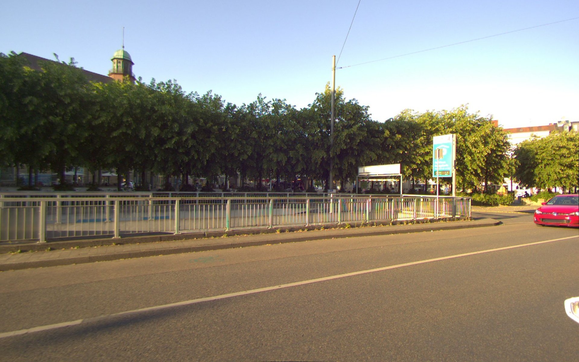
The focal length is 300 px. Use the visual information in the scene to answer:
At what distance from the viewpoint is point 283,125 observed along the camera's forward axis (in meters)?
21.2

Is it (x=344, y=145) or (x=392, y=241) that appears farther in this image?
(x=344, y=145)

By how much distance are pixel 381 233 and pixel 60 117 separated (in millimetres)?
17357

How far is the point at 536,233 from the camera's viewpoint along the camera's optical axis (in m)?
9.94

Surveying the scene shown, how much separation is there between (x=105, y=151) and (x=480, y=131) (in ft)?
91.3

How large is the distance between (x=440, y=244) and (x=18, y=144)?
18.6 meters

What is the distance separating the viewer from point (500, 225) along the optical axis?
41.1ft

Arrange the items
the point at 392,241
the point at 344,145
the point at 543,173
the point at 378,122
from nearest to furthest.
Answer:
the point at 392,241 → the point at 344,145 → the point at 378,122 → the point at 543,173

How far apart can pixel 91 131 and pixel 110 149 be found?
289 centimetres

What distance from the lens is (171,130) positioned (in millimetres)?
18235

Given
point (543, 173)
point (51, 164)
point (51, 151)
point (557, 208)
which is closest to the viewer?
point (557, 208)

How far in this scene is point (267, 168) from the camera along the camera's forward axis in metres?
20.8

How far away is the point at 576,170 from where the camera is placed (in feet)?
93.0

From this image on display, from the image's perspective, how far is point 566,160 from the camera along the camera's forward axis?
93.3ft

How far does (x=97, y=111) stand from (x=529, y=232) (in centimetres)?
2028

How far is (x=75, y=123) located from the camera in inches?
629

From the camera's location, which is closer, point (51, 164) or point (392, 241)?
point (392, 241)

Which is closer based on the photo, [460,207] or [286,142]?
[460,207]

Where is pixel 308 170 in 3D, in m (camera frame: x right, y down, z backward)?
(1.19, -0.87, -21.86)

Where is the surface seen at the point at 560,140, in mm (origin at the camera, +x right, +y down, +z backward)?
(24909, -3799, -27540)

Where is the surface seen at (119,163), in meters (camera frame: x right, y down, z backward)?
(-10.07, -1.13, -17.39)

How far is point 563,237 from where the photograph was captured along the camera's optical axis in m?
9.19

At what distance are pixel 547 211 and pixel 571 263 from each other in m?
8.78
